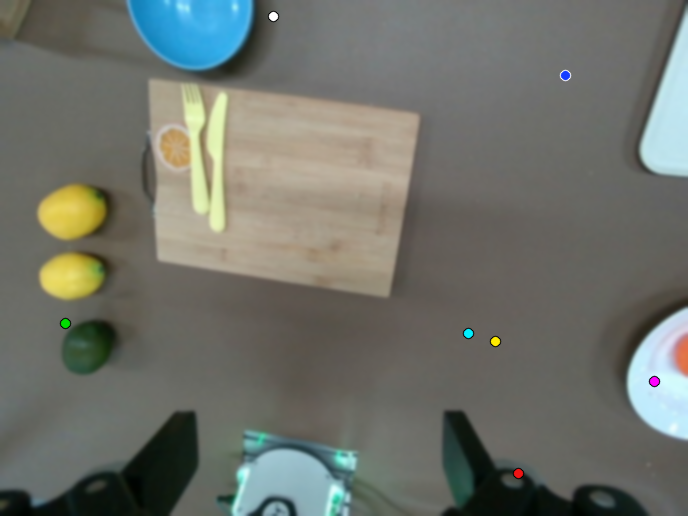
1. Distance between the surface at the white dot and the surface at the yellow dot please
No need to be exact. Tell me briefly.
roughly 500 mm
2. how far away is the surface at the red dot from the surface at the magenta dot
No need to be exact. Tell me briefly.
They're about 611 mm apart.
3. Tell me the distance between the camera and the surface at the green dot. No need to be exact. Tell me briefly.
Looks like 654 mm.
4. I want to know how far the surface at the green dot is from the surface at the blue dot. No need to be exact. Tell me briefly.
approx 779 mm
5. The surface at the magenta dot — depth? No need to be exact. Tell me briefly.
I'd estimate 571 mm.
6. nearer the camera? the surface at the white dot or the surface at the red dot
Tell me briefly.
Looks like the surface at the red dot.
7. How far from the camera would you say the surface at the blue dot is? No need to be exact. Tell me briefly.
Looks like 459 mm.
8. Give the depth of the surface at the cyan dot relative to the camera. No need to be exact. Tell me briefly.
Somewhere near 585 mm.
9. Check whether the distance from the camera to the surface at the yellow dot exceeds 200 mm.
yes
